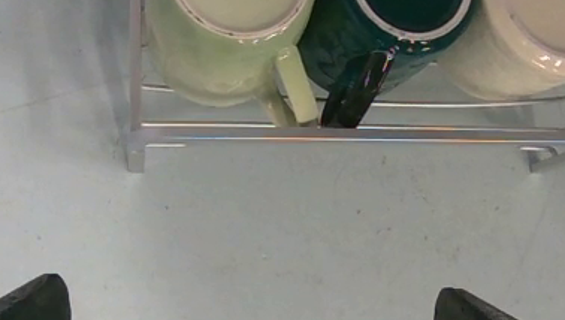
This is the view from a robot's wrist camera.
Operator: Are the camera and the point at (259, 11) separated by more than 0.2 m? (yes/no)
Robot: Yes
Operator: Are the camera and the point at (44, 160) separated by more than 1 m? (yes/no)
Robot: No
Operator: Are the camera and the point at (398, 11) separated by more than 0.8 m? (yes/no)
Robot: No
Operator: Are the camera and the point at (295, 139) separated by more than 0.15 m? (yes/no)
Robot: Yes
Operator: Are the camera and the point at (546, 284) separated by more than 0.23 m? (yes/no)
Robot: Yes
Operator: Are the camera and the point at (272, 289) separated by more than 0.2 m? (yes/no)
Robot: Yes
